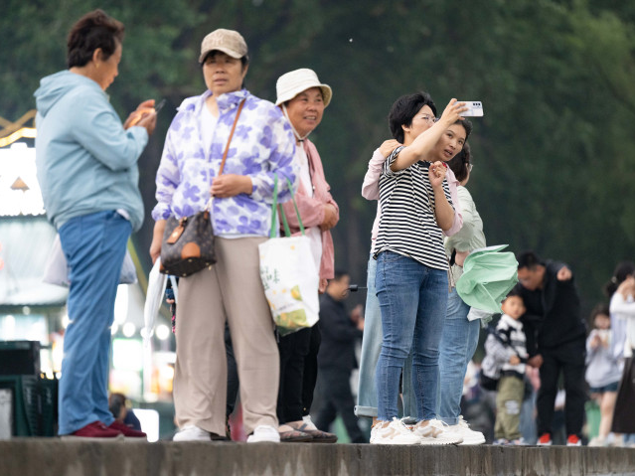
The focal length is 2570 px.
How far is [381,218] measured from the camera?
14.0 metres

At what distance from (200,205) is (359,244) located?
50725 mm

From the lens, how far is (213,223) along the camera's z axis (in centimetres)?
1167

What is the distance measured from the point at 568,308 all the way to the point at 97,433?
1266cm

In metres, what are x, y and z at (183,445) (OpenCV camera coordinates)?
(-0.49, 0.77, 9.47)

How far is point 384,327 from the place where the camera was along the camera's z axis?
535 inches

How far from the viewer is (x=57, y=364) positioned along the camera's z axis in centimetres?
4310

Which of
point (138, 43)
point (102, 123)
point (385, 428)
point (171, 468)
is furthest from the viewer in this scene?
point (138, 43)

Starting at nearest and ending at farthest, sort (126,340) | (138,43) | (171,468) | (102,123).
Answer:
(171,468), (102,123), (126,340), (138,43)

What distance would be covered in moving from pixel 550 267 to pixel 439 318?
30.5ft

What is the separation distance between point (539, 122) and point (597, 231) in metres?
3.21

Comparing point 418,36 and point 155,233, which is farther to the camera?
point 418,36

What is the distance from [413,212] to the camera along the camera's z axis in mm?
13796

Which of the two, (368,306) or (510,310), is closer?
(368,306)

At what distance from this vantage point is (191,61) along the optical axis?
188ft

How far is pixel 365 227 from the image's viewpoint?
62842mm

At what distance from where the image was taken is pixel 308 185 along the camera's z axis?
1348cm

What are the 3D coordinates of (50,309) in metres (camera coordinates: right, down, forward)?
(-4.48, 1.20, 43.10)

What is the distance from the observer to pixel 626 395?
2759cm

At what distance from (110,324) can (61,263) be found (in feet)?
1.25

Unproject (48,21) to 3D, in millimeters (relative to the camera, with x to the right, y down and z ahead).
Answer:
(-5635, -4533, 53759)

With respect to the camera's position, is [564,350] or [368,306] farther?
[564,350]

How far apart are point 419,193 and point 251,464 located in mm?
3916
